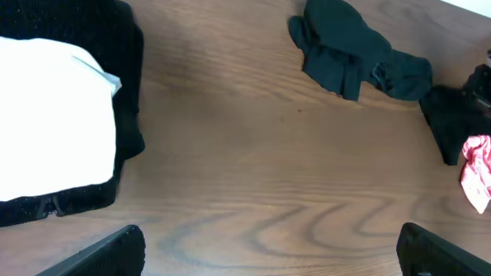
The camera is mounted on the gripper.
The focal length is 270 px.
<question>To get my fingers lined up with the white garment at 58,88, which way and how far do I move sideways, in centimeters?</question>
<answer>19.0 cm left</answer>
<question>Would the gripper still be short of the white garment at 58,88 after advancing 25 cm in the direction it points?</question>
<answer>no</answer>
